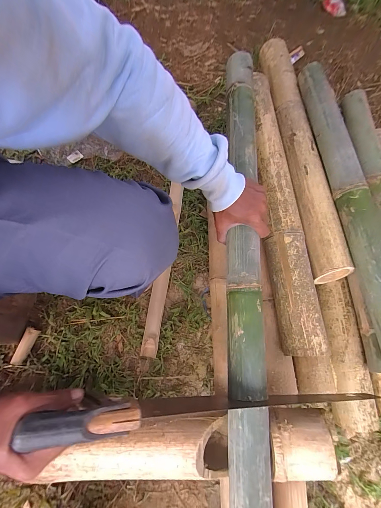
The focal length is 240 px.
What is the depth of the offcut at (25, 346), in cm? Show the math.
Edge pixels: (34, 327), (14, 366)
True size: about 9.9 cm
Size in the image = sqrt((34 - 14)^2 + (366 - 327)^2) = 44 px
Depth = focal length * true size / size in the image = 240 * 9.9 / 44 = 54.0 cm
